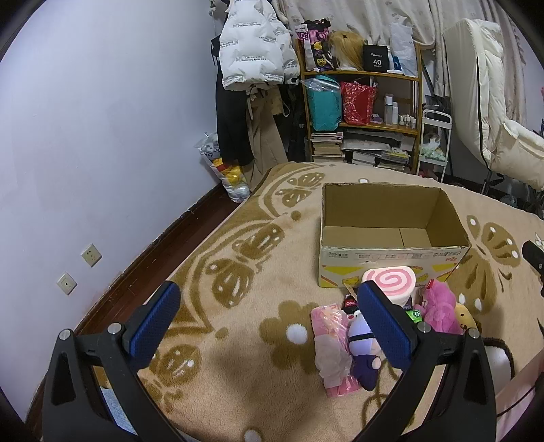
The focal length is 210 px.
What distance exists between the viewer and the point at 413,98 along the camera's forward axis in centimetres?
91.6

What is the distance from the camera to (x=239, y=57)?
712mm

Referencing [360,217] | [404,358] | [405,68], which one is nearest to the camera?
[404,358]

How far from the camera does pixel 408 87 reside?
90.9 centimetres

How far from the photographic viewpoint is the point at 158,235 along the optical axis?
43.54 inches

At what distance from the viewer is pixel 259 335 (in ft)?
0.909

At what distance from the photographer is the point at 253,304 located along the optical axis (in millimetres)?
325

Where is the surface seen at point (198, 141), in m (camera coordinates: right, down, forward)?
(-0.432, -0.493, 1.178)

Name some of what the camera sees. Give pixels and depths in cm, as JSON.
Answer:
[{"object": "pink swirl-patterned cushion", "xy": [391, 282], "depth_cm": 24.1}, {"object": "purple plush", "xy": [364, 346], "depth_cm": 20.0}, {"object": "pink plastic-wrapped packet", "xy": [331, 350], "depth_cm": 22.4}]

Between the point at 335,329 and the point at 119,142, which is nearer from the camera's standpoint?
the point at 335,329

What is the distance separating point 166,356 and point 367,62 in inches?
55.55

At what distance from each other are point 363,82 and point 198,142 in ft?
3.414

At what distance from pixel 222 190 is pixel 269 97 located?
0.728 m

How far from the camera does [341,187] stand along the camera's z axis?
350 millimetres

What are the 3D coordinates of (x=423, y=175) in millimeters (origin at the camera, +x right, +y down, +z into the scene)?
(1017, -307, 1078)

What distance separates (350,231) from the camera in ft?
1.320

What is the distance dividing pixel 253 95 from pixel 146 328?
118.2 cm

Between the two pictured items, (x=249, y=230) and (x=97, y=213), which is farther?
(x=97, y=213)
